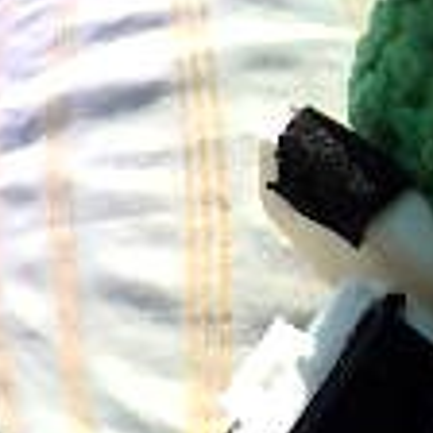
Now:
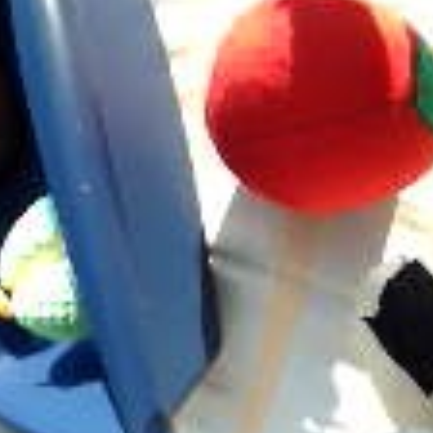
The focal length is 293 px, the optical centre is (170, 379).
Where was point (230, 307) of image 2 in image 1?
out of view
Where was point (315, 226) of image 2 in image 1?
out of view
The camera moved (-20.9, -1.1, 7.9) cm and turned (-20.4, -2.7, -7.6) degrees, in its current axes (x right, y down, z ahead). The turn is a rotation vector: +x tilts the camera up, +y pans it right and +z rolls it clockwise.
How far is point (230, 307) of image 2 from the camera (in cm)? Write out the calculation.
Same point in image 1: out of view, so can't triangulate
Depth ≈ 16.2 cm
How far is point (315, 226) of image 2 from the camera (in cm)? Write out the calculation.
Same point in image 1: out of view, so can't triangulate
Depth ≈ 11.5 cm
